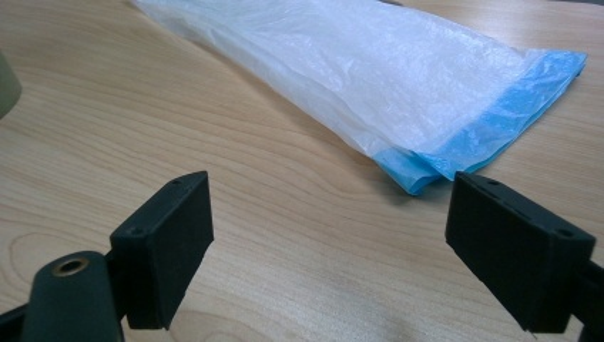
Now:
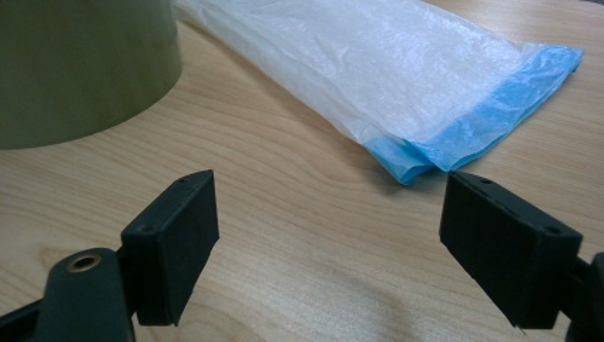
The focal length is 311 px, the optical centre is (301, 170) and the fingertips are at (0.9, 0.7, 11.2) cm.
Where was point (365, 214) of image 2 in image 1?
[376, 225]
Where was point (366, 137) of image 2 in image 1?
[374, 150]
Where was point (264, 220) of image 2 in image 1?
[278, 233]
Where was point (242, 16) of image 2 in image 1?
[250, 34]
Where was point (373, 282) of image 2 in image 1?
[387, 291]
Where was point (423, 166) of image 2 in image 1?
[431, 176]
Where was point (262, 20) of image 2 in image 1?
[269, 38]
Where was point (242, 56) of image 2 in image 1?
[251, 73]
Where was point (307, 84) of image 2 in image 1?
[315, 99]
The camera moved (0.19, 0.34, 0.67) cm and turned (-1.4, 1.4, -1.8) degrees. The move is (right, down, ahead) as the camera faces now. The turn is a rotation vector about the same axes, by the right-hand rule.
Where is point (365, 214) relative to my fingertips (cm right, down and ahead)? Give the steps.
Match in image 1: (376, 225)
Lens distortion: small
With the camera's turn undone = (376, 225) rotated by (1.4, -1.4, 1.8) degrees = (366, 219)
Shift in y = 219 − 214 = 5 px, too small to triangulate
Depth ≈ 15.2 cm
Right of the camera = (x − centre x) × depth / focal length = (365 − 301) × 15.2 / 311 = 3.1 cm
Down from the camera = (y − centre y) × depth / focal length = (214 − 170) × 15.2 / 311 = 2.2 cm
From the fingertips = (right, down, depth) − fingertips = (3.1, 2.2, 15.2) − (0.9, 0.7, 11.2) = (2.2, 1.5, 4.0) cm
Between the fingers? no
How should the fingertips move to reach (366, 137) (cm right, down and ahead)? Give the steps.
Match in image 1: (374, 150)
Lens distortion: small
With the camera's turn undone = (374, 150) rotated by (1.4, -1.4, 1.8) degrees = (367, 145)
Shift in y = 145 − 137 = 8 px, too small to triangulate
Depth ≈ 17.0 cm
Right of the camera = (x − centre x) × depth / focal length = (366 − 301) × 17.0 / 311 = 3.6 cm
Down from the camera = (y − centre y) × depth / focal length = (137 − 170) × 17.0 / 311 = -1.8 cm
From the fingertips = (right, down, depth) − fingertips = (3.6, -1.8, 17.0) − (0.9, 0.7, 11.2) = (2.7, -2.5, 5.8) cm
Between the fingers? no
